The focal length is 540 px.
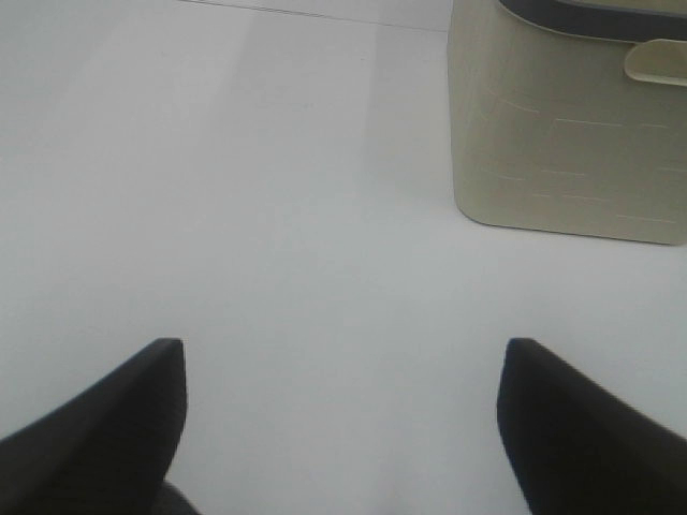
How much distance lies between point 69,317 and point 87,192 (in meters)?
0.130

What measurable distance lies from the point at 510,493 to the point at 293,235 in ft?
0.834

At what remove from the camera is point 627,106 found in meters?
0.356

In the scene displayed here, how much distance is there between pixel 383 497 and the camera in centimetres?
33.8

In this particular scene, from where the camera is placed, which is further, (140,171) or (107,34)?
(107,34)

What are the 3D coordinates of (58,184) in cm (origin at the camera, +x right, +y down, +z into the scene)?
(-25.9, -5.0, 49.2)

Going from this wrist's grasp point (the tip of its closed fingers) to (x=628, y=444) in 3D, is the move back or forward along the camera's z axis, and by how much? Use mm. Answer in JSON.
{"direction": "back", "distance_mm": 43}

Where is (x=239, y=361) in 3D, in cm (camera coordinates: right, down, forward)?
(-7.6, 8.9, 39.2)

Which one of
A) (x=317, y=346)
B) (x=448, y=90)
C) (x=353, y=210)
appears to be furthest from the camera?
(x=448, y=90)

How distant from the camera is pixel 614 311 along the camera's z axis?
0.432 metres

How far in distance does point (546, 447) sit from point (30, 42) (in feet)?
2.357

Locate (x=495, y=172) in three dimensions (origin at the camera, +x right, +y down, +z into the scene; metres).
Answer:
(0.120, -0.053, 0.428)

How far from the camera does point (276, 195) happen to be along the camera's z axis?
49.6cm

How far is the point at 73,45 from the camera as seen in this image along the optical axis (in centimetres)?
63.0

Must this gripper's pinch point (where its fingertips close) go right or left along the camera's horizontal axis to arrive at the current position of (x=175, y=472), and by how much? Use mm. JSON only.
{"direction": "left", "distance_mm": 107}

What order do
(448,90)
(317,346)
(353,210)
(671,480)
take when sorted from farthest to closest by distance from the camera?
(448,90) > (353,210) > (317,346) > (671,480)

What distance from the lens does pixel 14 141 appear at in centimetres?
52.5

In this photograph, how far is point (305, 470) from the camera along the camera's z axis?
13.66 inches

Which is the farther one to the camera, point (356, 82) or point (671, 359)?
point (356, 82)

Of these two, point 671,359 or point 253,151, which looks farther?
point 253,151

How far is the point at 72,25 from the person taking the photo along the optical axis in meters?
0.658

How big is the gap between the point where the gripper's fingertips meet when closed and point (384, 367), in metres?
0.282

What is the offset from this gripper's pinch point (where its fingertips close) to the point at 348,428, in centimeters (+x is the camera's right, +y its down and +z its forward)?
(0.3, 9.7, 24.4)

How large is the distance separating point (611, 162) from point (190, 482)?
36.5cm

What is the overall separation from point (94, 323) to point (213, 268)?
0.095m

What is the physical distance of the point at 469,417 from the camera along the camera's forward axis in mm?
372

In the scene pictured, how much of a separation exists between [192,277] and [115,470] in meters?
0.360
